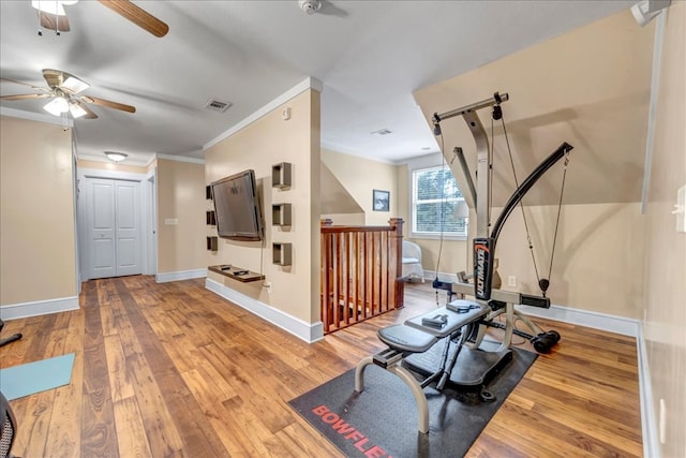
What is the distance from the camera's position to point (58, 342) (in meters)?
2.63

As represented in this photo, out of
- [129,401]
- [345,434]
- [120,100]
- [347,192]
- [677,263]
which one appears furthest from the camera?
[347,192]

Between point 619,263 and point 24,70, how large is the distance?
5.80 metres

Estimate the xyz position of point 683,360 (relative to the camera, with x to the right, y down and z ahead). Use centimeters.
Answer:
(94, 36, 76)

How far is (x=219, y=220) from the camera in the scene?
417cm

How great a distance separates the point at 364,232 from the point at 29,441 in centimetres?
290

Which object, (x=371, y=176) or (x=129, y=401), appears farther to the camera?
(x=371, y=176)

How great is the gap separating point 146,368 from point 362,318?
208cm

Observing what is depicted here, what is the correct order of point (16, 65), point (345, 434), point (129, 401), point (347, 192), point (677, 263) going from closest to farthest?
point (677, 263) < point (345, 434) < point (129, 401) < point (16, 65) < point (347, 192)

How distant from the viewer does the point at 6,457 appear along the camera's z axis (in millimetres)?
812

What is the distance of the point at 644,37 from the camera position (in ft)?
5.87

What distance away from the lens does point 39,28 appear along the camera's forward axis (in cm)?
190

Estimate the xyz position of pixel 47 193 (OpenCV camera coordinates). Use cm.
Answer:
(-368, -44, 346)

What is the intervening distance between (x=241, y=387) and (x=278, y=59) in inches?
99.7

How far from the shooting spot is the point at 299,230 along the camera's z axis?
9.20ft

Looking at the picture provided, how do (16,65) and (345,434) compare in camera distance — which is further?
(16,65)

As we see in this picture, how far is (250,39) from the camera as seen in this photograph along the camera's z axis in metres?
2.04

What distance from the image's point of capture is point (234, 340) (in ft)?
8.82

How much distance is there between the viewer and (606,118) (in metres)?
2.27

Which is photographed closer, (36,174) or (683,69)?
(683,69)

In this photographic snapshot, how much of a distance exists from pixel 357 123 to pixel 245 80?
159 centimetres

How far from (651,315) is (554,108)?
1697 millimetres

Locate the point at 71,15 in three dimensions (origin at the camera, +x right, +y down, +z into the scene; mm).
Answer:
(-1742, -1368, 1781)
